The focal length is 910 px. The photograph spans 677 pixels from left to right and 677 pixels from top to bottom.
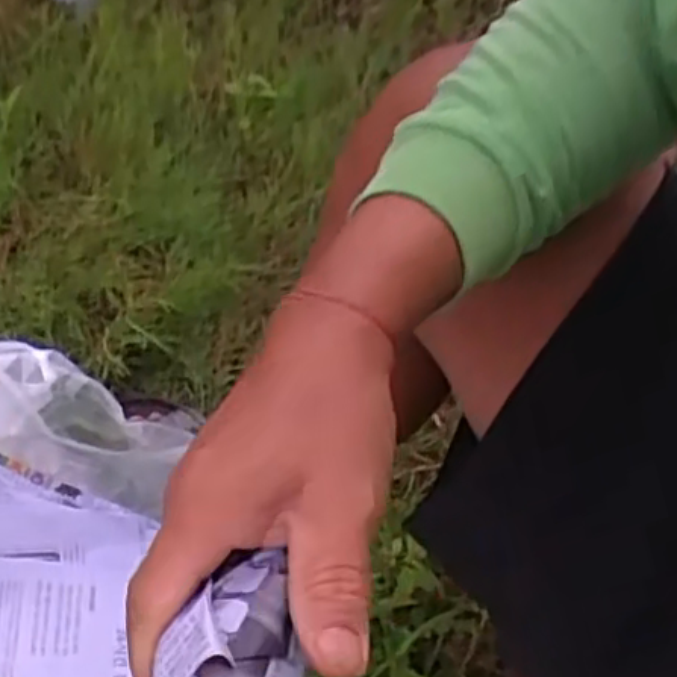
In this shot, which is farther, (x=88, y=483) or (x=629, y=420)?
(x=88, y=483)

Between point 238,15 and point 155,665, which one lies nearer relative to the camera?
point 155,665

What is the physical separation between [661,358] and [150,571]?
0.311 metres

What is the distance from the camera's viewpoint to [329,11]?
4.681ft

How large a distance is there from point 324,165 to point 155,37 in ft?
0.975

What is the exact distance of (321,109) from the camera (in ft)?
3.939

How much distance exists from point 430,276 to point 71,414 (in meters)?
0.467

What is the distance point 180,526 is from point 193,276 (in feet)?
2.315

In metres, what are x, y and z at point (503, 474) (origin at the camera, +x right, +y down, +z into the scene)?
(0.089, 0.078, 0.532)

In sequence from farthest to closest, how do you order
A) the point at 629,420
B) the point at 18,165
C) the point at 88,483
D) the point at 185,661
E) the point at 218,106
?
the point at 218,106 → the point at 18,165 → the point at 88,483 → the point at 629,420 → the point at 185,661

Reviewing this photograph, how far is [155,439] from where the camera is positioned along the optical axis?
74.2 cm

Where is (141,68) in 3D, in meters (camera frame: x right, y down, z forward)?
(-0.251, -0.331, 1.179)

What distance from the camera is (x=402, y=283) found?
14.60 inches

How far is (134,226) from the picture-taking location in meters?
1.014

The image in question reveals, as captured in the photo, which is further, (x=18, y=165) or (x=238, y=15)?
(x=238, y=15)

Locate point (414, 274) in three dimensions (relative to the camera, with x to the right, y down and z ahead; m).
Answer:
(0.027, -0.023, 0.375)

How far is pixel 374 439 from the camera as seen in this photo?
1.082 feet

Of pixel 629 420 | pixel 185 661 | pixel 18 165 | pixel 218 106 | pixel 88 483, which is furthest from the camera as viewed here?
pixel 218 106

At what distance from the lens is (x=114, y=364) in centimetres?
87.1

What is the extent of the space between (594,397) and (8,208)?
69.5 centimetres

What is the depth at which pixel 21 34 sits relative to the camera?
3.721 ft

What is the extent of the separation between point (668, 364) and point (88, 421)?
46.5cm

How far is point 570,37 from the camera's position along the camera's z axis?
0.424m
